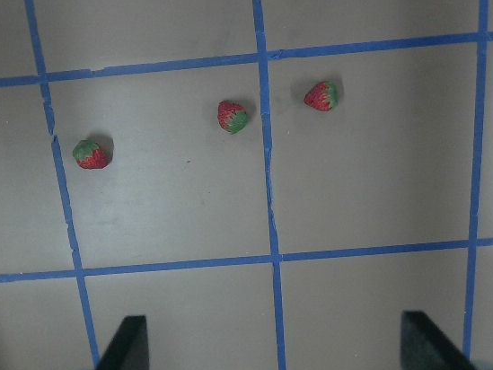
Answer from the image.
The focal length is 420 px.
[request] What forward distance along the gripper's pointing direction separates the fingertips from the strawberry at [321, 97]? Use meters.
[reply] ~0.289 m
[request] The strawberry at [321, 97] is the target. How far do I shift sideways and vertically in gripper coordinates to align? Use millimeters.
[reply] right: 71 mm / up: 107 mm
